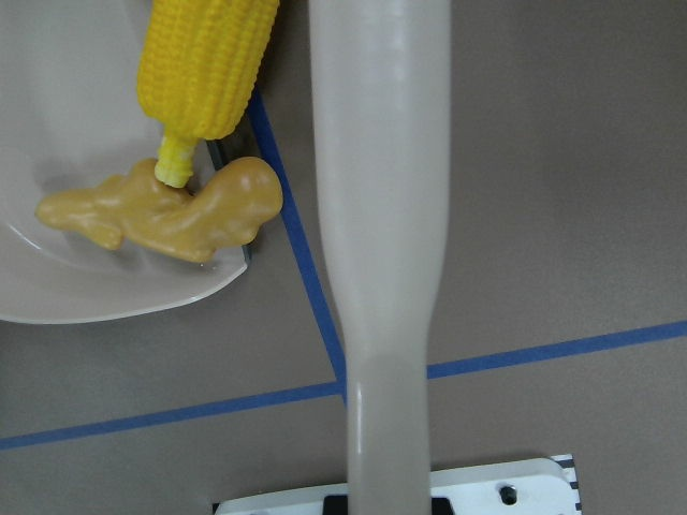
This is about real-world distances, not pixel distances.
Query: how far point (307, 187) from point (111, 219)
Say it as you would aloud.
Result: Four inches
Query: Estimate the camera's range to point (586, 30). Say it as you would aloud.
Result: Nine inches
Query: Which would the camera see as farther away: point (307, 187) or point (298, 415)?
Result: Point (298, 415)
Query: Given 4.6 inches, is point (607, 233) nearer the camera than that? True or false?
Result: False
